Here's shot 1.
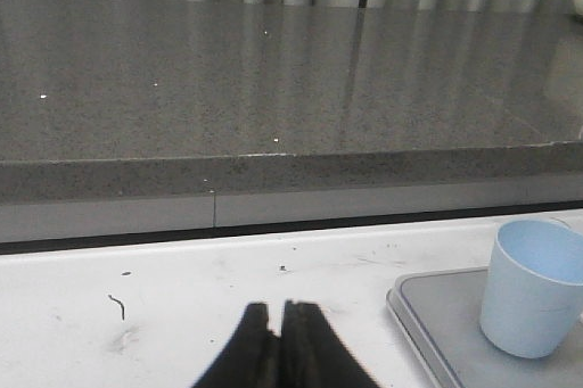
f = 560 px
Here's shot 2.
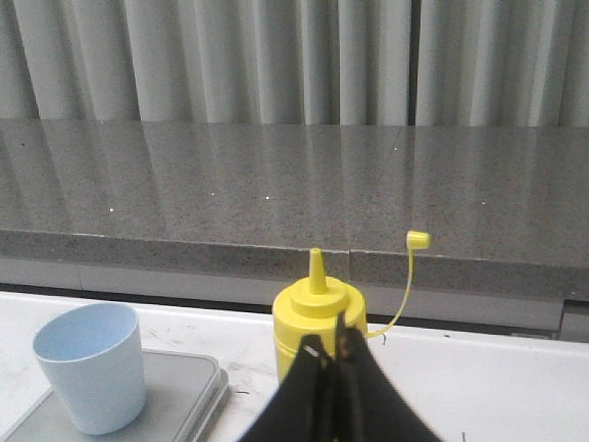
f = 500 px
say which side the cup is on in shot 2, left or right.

Left

